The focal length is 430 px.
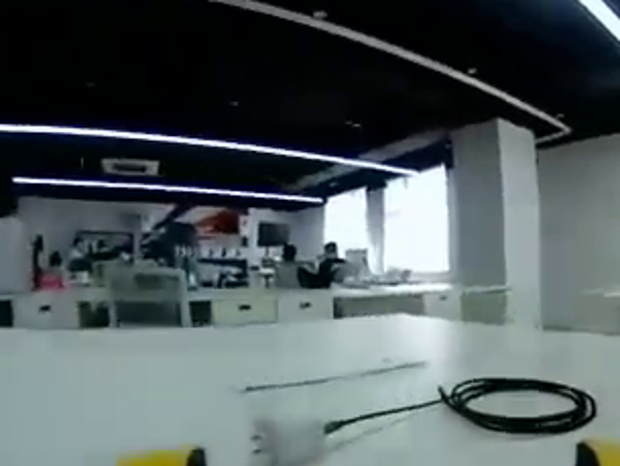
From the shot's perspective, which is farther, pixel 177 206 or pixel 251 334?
pixel 177 206

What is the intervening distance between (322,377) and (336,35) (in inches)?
126.06

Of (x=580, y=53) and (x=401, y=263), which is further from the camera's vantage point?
(x=401, y=263)

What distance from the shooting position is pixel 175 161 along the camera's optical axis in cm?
585.2

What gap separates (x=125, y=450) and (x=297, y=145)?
5.431 metres

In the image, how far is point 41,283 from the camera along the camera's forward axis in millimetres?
2492

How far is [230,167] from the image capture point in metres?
6.082

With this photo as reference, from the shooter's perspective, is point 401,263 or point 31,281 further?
point 401,263

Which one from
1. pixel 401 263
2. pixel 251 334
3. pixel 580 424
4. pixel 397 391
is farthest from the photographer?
pixel 401 263

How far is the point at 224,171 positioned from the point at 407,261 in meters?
2.921

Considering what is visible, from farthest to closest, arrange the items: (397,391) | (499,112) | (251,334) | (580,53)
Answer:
(499,112) > (580,53) > (251,334) > (397,391)

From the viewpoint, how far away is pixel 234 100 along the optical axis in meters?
4.305

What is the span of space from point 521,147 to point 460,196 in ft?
3.112

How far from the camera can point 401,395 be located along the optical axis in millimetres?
472

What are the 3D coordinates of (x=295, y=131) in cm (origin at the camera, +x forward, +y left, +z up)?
(513.9, 19.5, 123.2)

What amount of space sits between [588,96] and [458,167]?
1809 millimetres

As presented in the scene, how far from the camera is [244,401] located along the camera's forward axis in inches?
18.38

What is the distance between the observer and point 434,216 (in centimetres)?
571.7

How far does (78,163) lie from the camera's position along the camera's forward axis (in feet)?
18.274

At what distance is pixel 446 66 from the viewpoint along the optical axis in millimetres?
3411

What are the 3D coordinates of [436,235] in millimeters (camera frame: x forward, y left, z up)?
(5682, -1713, -22)

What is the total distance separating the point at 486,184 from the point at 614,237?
172.6cm

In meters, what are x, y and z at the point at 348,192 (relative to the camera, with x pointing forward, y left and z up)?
(6.104, -0.545, 0.581)
